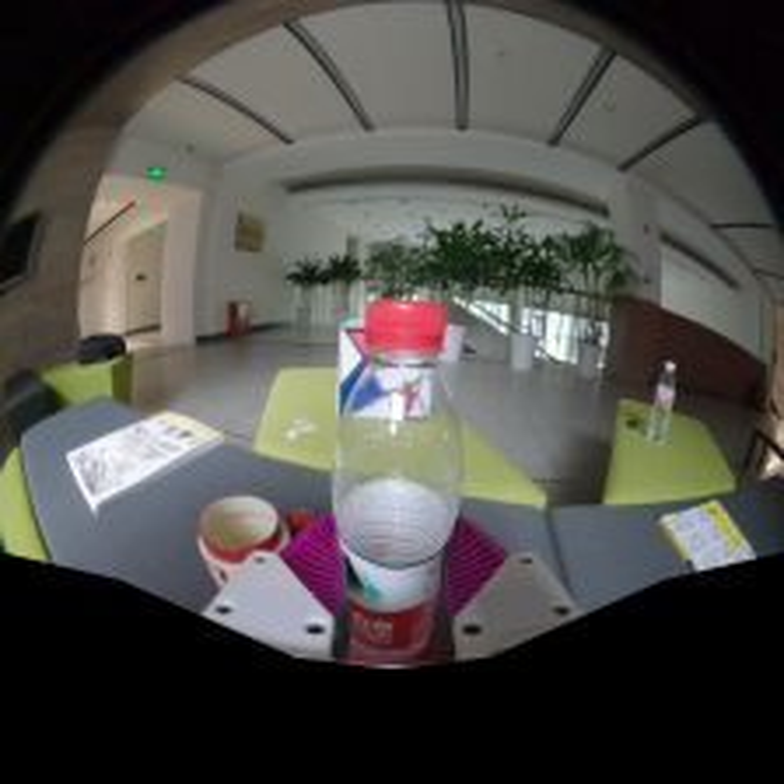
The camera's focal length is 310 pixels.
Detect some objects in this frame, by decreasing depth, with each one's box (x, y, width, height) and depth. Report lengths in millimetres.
1. green potted plant: [287, 256, 39, 73], 5833 mm
2. green potted plant: [326, 256, 38, 70], 5689 mm
3. red bin: [228, 301, 20, 35], 4484 mm
4. green potted plant: [420, 220, 77, 144], 3081 mm
5. green potted plant: [494, 206, 70, 165], 3071 mm
6. green potted plant: [556, 224, 84, 154], 2795 mm
7. green stool: [256, 368, 290, 143], 676 mm
8. red ball: [284, 508, 31, 24], 288 mm
9. red and white cup: [196, 497, 94, 91], 233 mm

